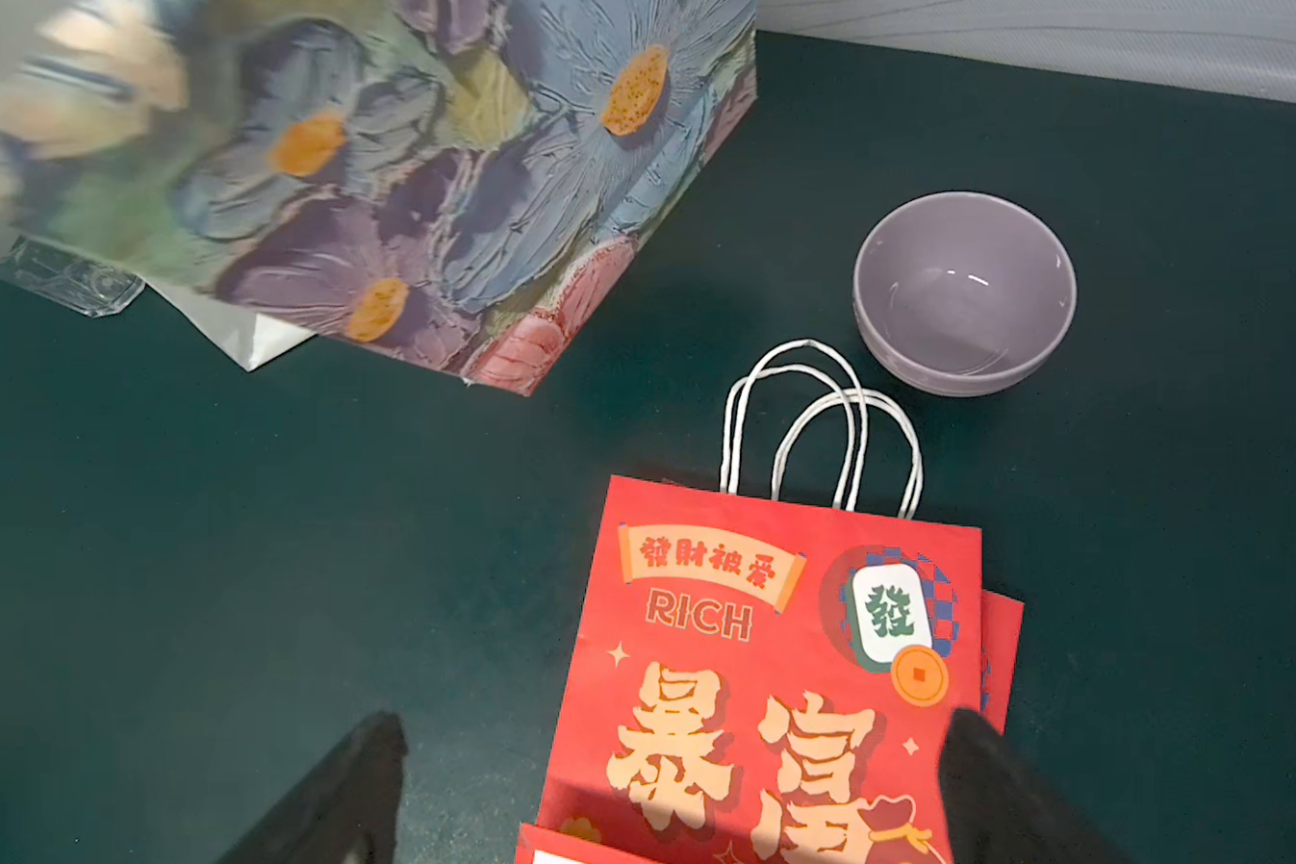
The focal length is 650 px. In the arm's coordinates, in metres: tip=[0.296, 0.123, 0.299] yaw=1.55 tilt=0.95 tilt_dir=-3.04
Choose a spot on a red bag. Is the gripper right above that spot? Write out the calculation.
Red bag: at (766, 697)
Going straight down, the gripper lands at: (755, 747)
Gap right in the image ≈ 0.008 m
Gap up in the image ≈ 0.022 m
Image right, in the arm's axes = (cos(yaw), sin(yaw)) = (cos(1.55), sin(1.55)) = (0.021, 1.000)
Image up, in the arm's axes = (-sin(yaw), cos(yaw)) = (-1.000, 0.021)
Move = gap right × image right + gap up × image up = 0.008 × (0.021, 1.000) + 0.022 × (-1.000, 0.021) = (-0.022, 0.008) m
New position = tip + move = (0.296, 0.123) + (-0.022, 0.008) = (0.274, 0.131) m
Length of the move = √((-0.022)² + 0.008²) = 0.023 m
Lined up (within 0.02 m)? 0.023 ≥ 0.02, so no
